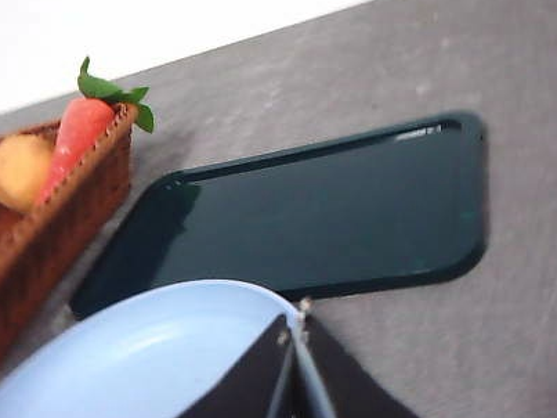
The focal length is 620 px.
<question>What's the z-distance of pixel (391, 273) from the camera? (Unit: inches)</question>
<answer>12.6 in.</answer>
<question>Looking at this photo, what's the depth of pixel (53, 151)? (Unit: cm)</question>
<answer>51.8 cm.</answer>
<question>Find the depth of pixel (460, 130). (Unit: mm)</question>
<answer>405 mm.</answer>
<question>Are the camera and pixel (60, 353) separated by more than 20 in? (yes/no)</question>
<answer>No.</answer>
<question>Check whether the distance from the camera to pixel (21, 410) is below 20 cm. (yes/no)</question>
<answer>No.</answer>
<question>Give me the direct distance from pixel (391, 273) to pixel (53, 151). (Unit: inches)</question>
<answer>12.8 in.</answer>
